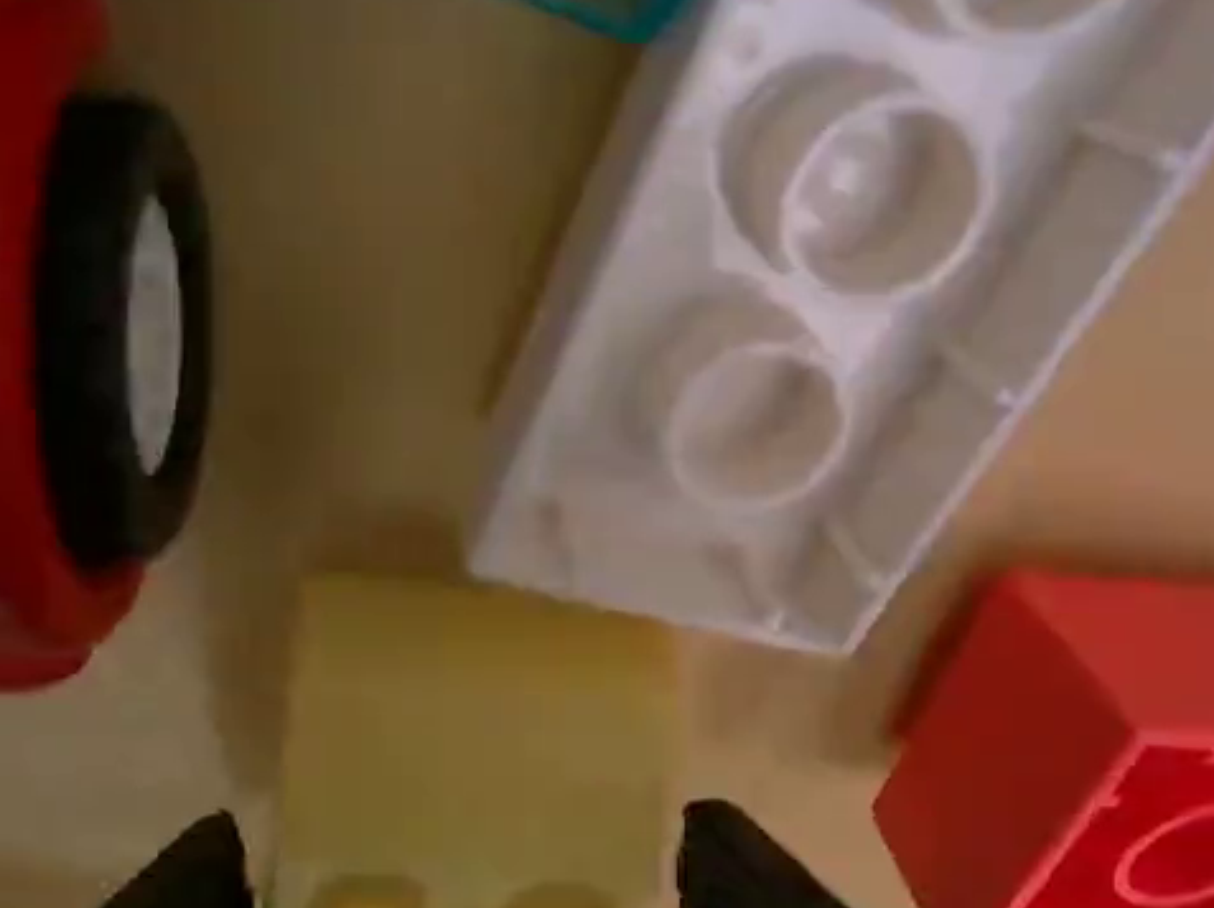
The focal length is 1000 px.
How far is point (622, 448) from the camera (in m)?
0.071
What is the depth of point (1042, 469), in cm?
8.7
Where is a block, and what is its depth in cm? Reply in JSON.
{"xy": [482, 749], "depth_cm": 7.8}
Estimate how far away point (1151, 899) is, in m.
0.084
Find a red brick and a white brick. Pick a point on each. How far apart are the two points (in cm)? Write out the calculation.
Red brick: at (1004, 749), depth ≈ 8.5 cm
White brick: at (622, 494), depth ≈ 7.4 cm
Offset across the image ≈ 4.1 cm
Depth offset = 8.5 - 7.4 = 1.1 cm
Straight-line distance = √(offset across the image² + depth offset²) = √(4.1² + 1.1²) = 4.2 cm
